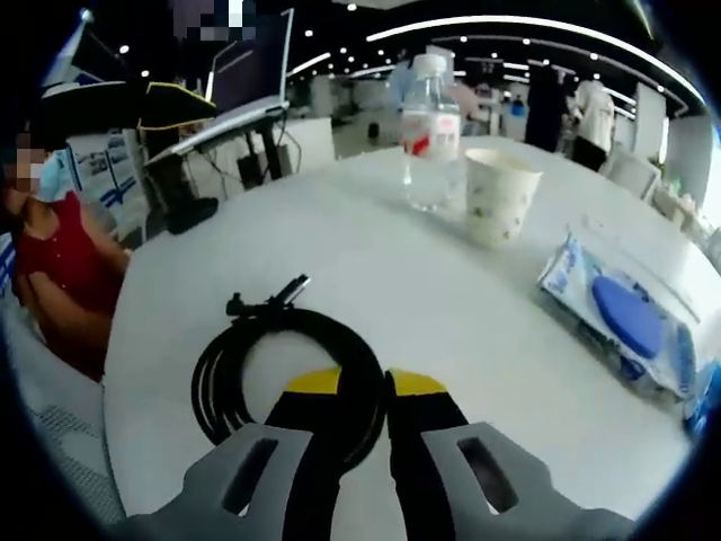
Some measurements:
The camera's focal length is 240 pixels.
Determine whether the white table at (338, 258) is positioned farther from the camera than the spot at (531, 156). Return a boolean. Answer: false
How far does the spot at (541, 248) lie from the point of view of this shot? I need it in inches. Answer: 7.6 in
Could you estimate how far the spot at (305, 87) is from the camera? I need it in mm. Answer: 3789 mm
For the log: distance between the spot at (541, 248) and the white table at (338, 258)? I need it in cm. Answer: 20.1 cm
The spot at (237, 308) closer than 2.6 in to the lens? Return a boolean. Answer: false
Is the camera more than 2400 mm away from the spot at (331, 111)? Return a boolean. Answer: true
